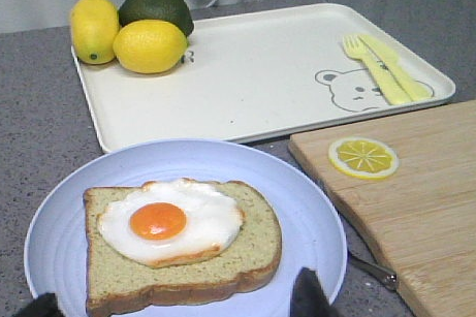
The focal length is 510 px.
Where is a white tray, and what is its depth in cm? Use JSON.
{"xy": [261, 75], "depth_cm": 58.3}
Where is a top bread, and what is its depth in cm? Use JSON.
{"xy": [123, 285], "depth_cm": 33.6}
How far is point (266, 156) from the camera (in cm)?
42.2
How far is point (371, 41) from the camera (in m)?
0.628
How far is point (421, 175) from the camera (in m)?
0.424
